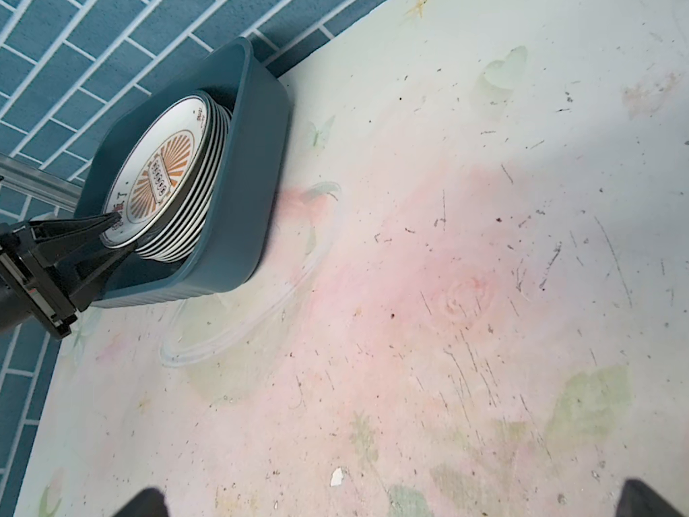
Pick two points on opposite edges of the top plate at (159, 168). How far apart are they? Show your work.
True span ≈ 17.4 cm
Opposite edges: (110, 247), (205, 98)
Span in the image = √((205 − 110)² + (247 − 98)²) = 177 px
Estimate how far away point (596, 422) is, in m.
0.224
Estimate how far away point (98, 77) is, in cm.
57.5
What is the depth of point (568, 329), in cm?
24.7
